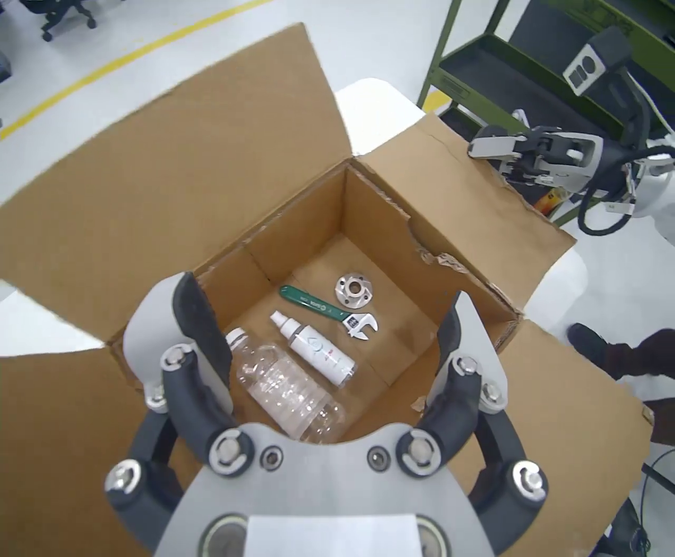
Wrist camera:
Q1. Whats the length of the small white spray bottle at (317,351)
Use inches.
A1. 5.5in

Q2. what's the real distance the small white spray bottle at (317,351) to the green-handled wrench at (355,322)
Use inches.
A2. 2.9in

Q3. How much jaw opening does the round metal flange at (352,289) require? Use inches.
A3. 2.3in

Q4. Give me the width of the small white spray bottle at (317,351), please. Use inches.
A4. 1.6in

